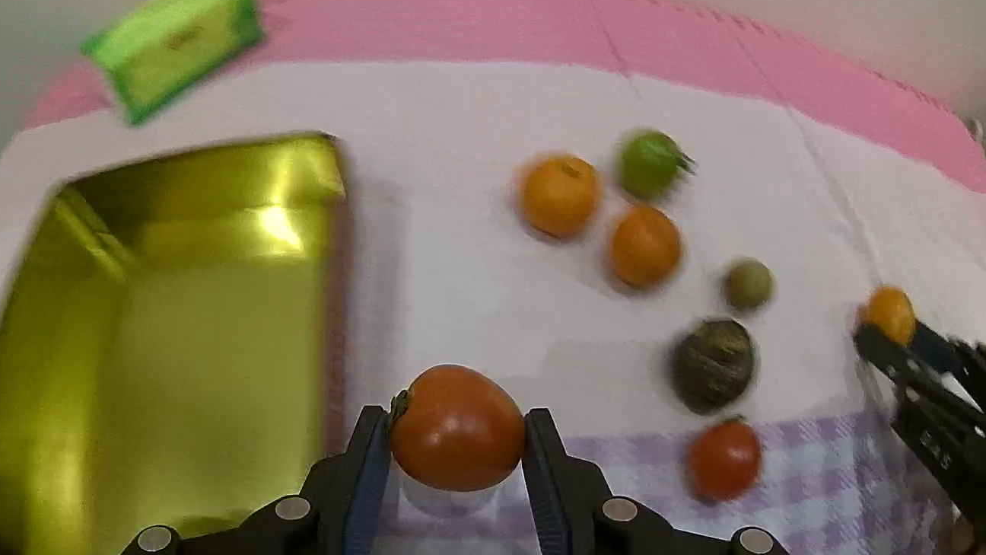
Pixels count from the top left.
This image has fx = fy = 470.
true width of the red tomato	3 cm
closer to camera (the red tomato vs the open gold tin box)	the red tomato
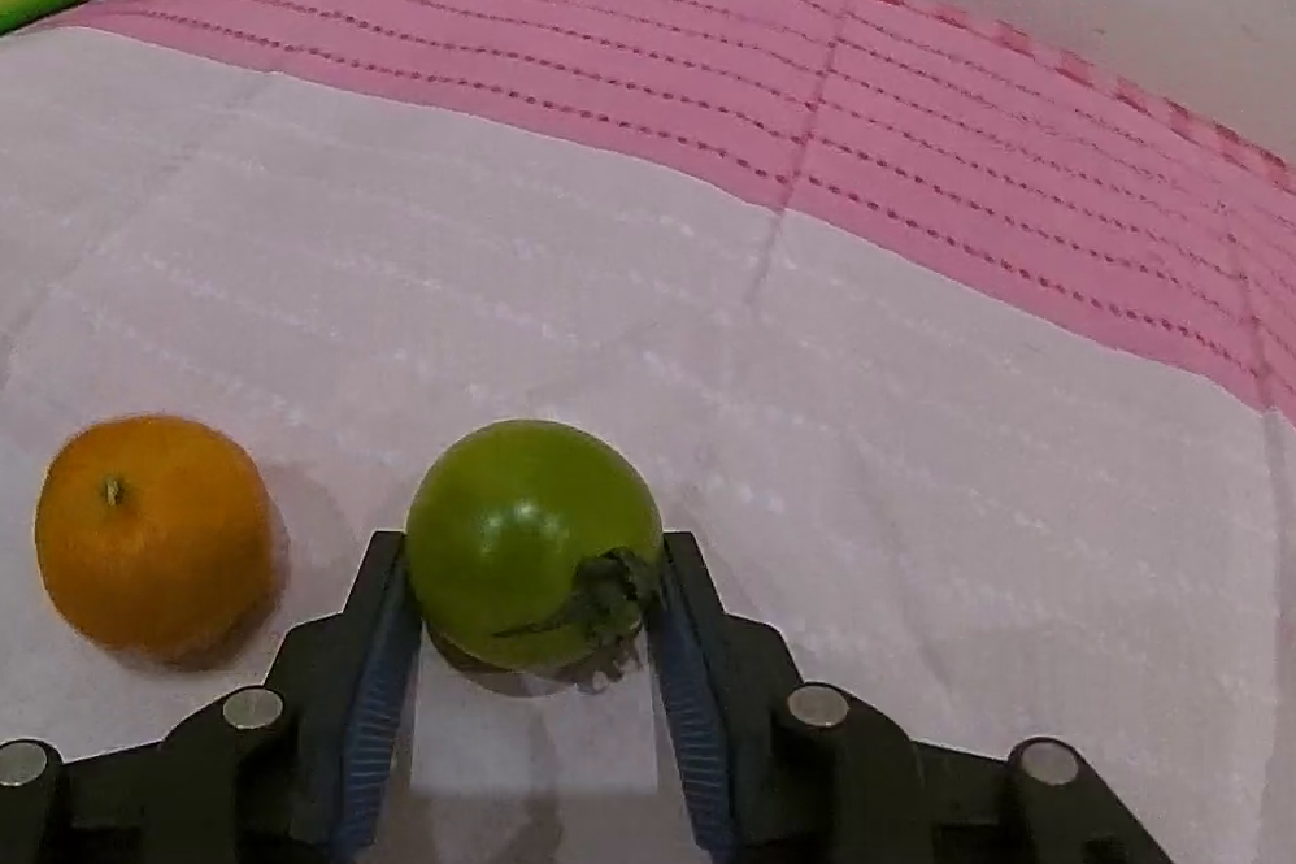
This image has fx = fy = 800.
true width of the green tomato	4 cm
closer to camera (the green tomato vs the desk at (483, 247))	the green tomato
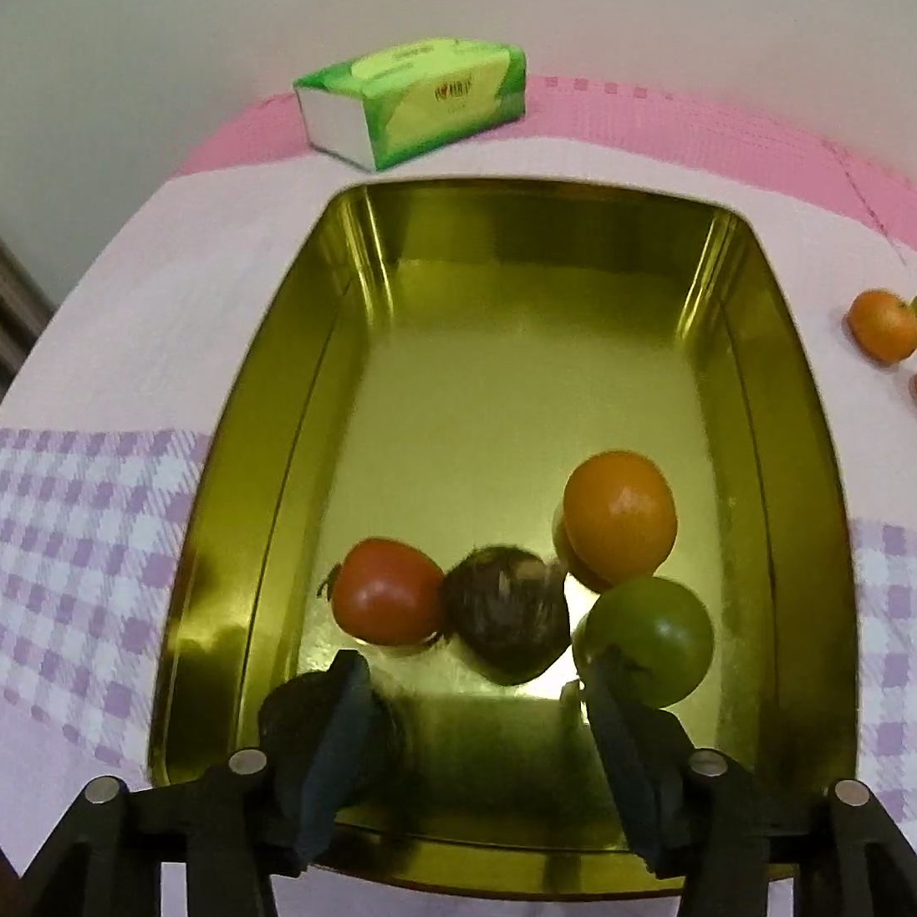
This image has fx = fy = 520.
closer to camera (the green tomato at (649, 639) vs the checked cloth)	the green tomato
